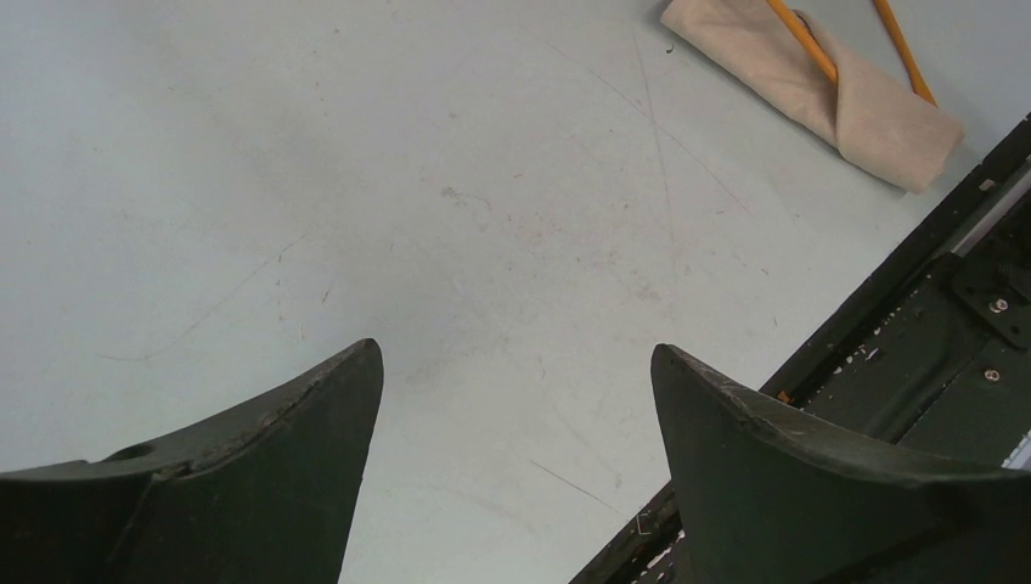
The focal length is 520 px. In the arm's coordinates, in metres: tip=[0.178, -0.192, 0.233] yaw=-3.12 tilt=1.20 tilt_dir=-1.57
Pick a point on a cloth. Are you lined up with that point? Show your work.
Cloth: at (893, 134)
Where the gripper would land, going straight down: (504, 423)
Error right in the image ≈ 0.312 m
Error up in the image ≈ 0.222 m
Image right, in the arm's axes = (cos(yaw), sin(yaw)) = (cos(-3.12), sin(-3.12)) = (-1.000, -0.022)
Image up, in the arm's axes = (-sin(yaw), cos(yaw)) = (0.022, -1.000)
Move = error right * image right + error up * image up = 0.312 * (-1.000, -0.022) + 0.222 * (0.022, -1.000) = (-0.307, -0.229) m
Goal = tip + move = (0.178, -0.192) + (-0.307, -0.229) = (-0.129, -0.421) m
Distance to move = sqrt((-0.307)^2 + (-0.229)^2) = 0.383 m
Lined up (within 0.02 m)? 0.383 >= 0.02, so no
